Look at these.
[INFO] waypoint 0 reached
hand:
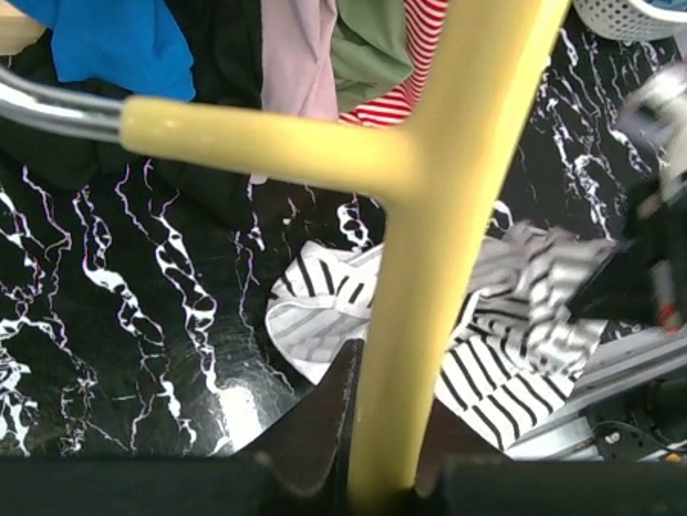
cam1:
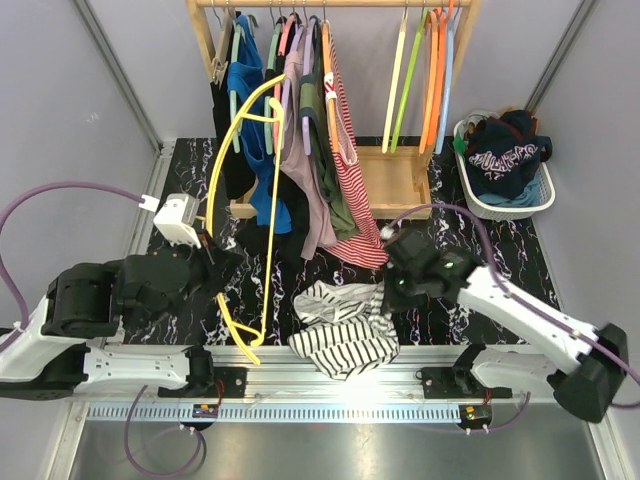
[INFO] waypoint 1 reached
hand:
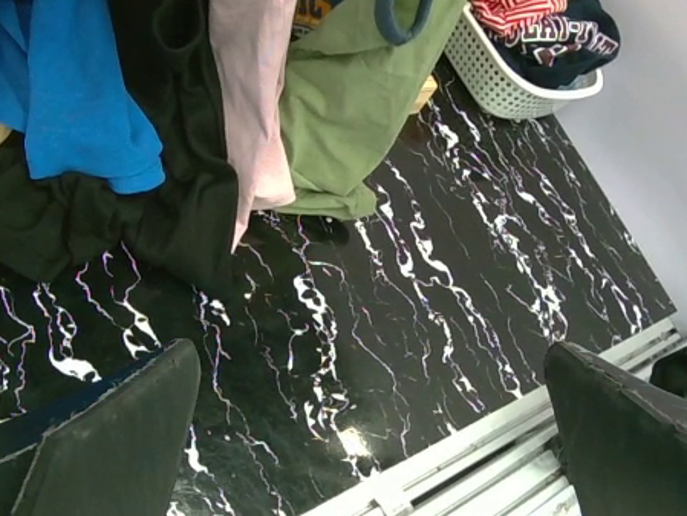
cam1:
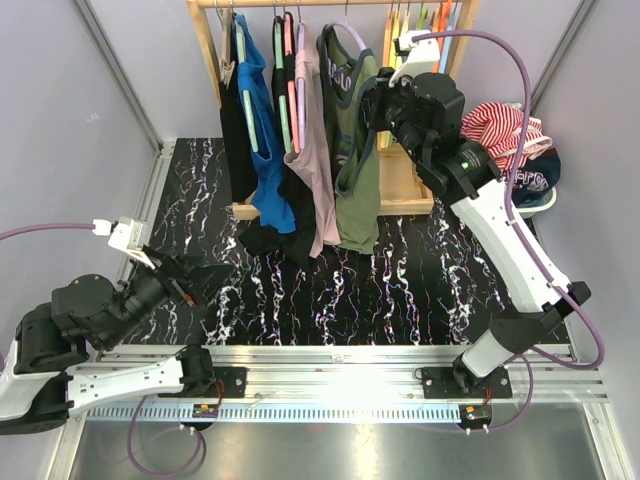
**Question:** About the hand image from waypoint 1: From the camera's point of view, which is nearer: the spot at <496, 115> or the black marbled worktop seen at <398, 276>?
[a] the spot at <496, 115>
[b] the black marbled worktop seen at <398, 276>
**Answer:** [b]

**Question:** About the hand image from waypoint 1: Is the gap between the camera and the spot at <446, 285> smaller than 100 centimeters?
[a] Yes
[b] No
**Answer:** [a]

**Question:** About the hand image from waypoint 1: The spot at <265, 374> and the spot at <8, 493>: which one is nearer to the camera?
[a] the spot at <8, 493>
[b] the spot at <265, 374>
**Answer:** [a]

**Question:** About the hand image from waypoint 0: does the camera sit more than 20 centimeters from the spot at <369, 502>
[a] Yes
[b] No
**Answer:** [b]

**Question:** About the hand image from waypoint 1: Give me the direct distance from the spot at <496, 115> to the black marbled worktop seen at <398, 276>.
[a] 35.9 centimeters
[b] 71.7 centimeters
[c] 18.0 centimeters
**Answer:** [a]

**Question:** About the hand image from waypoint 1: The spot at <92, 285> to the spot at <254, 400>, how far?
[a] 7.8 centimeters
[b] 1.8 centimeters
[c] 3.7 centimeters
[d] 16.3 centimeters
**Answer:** [d]

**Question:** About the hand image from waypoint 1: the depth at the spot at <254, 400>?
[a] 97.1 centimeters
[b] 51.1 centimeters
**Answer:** [b]

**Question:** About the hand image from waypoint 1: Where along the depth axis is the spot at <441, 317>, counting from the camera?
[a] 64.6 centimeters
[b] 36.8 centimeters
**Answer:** [a]

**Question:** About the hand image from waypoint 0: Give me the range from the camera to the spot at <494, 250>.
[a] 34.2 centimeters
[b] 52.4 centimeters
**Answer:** [b]

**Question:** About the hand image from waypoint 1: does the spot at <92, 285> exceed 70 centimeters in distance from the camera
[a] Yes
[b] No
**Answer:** [b]

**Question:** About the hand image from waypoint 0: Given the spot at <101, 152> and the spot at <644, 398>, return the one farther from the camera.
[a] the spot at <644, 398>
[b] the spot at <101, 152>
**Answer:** [a]

